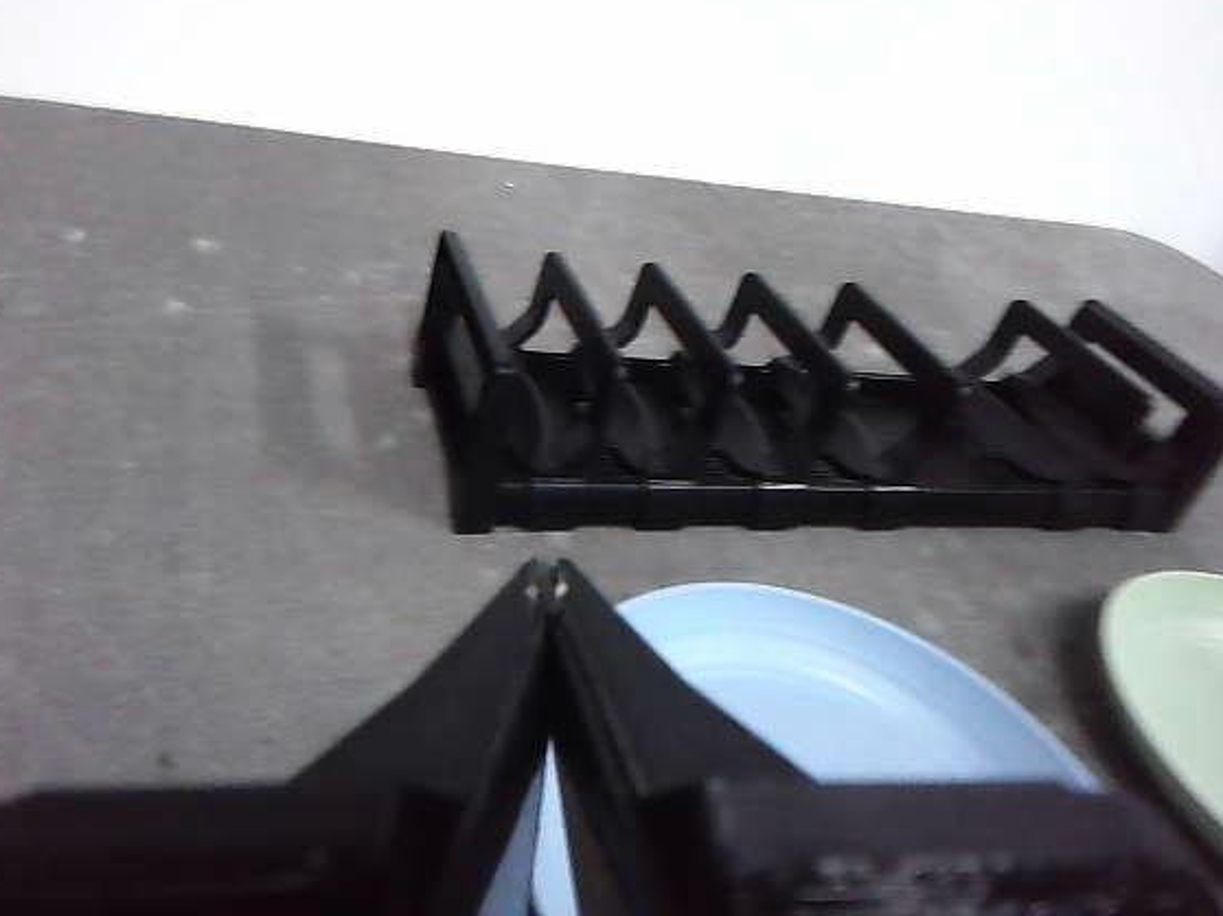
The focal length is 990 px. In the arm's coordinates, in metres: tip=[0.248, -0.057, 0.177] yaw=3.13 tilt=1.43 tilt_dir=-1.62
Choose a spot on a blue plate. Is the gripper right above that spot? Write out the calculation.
Blue plate: at (814, 711)
Where the gripper would land: below the image
Error right in the image ≈ 0.136 m
Error up in the image ≈ 0.154 m
Image right, in the arm's axes = (cos(yaw), sin(yaw)) = (cos(3.13), sin(3.13)) = (-1.000, 0.012)
Image up, in the arm's axes = (-sin(yaw), cos(yaw)) = (-0.012, -1.000)
Move = error right * image right + error up * image up = 0.136 * (-1.000, 0.012) + 0.154 * (-0.012, -1.000) = (-0.138, -0.152) m
New position = tip + move = (0.248, -0.057) + (-0.138, -0.152) = (0.110, -0.209) m
Length of the move = sqrt((-0.138)^2 + (-0.152)^2) = 0.205 m
Lined up (within 0.02 m)? 0.205 >= 0.02, so no
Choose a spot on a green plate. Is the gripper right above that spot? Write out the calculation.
Green plate: at (1180, 697)
Where the gripper would land: below the image
Error right in the image ≈ 0.309 m
Error up in the image ≈ 0.197 m
Image right, in the arm's axes = (cos(yaw), sin(yaw)) = (cos(3.13), sin(3.13)) = (-1.000, 0.012)
Image up, in the arm's axes = (-sin(yaw), cos(yaw)) = (-0.012, -1.000)
Move = error right * image right + error up * image up = 0.309 * (-1.000, 0.012) + 0.197 * (-0.012, -1.000) = (-0.311, -0.193) m
New position = tip + move = (0.248, -0.057) + (-0.311, -0.193) = (-0.063, -0.250) m
Length of the move = sqrt((-0.311)^2 + (-0.193)^2) = 0.366 m
Lined up (within 0.02 m)? 0.366 >= 0.02, so no
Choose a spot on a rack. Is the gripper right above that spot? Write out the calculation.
Rack: at (814, 426)
Where the gripper would land: below the image
Error right in the image ≈ 0.148 m
Error up in the image ≈ 0.274 m
Image right, in the arm's axes = (cos(yaw), sin(yaw)) = (cos(3.13), sin(3.13)) = (-1.000, 0.012)
Image up, in the arm's axes = (-sin(yaw), cos(yaw)) = (-0.012, -1.000)
Move = error right * image right + error up * image up = 0.148 * (-1.000, 0.012) + 0.274 * (-0.012, -1.000) = (-0.151, -0.272) m
New position = tip + move = (0.248, -0.057) + (-0.151, -0.272) = (0.097, -0.329) m
Length of the move = sqrt((-0.151)^2 + (-0.272)^2) = 0.311 m
Lined up (within 0.02 m)? 0.311 >= 0.02, so no
